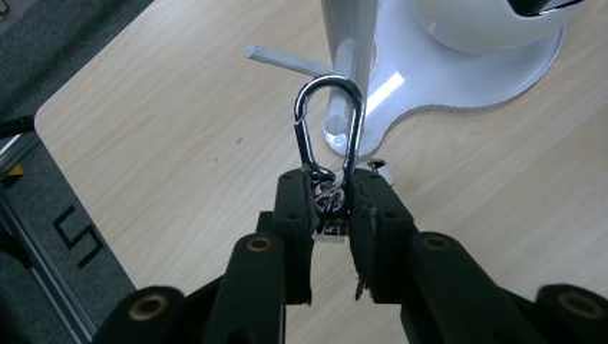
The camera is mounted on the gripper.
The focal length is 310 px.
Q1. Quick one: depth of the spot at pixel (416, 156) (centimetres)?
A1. 30

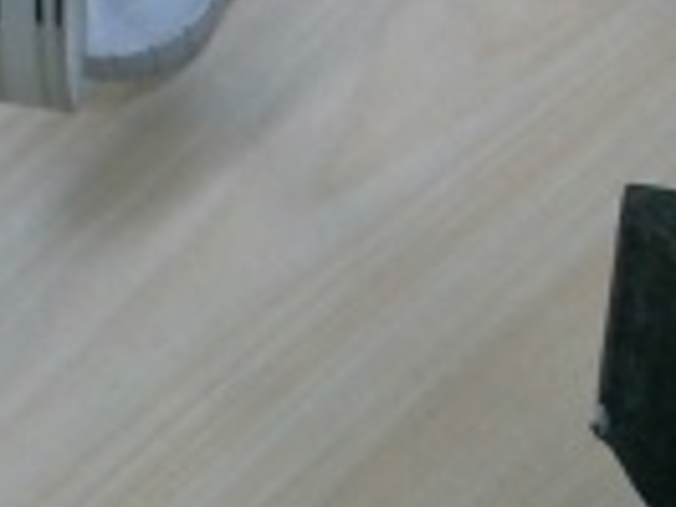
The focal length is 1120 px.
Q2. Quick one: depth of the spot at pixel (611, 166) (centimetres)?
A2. 29

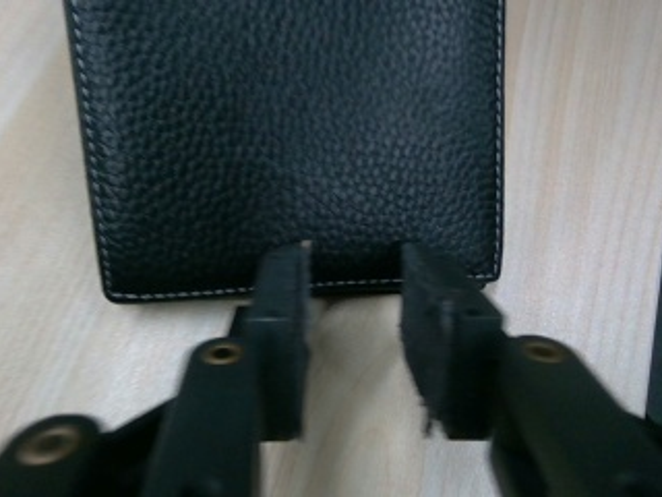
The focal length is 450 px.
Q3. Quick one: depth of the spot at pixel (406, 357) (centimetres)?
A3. 10

